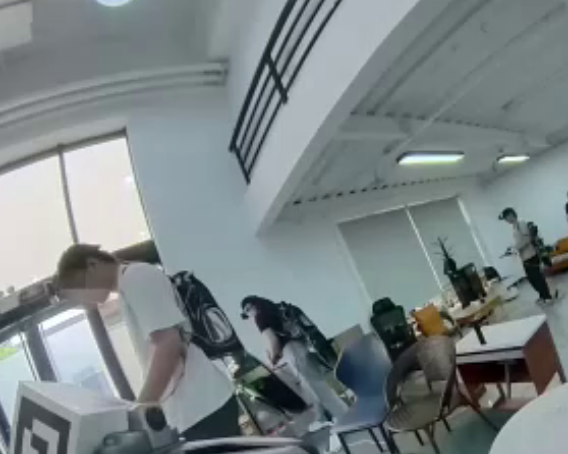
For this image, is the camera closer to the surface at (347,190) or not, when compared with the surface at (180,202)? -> Nope.
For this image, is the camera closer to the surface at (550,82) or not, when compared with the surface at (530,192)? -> Yep.
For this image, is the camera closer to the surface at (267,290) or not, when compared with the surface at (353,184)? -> Yep.
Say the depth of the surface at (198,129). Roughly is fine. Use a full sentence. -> Looking through the camera, the surface at (198,129) is about 4.7 m away.
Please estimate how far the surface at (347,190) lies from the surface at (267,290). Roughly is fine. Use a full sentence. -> Measured in 3D, the distance from the surface at (347,190) to the surface at (267,290) is 2.0 m.
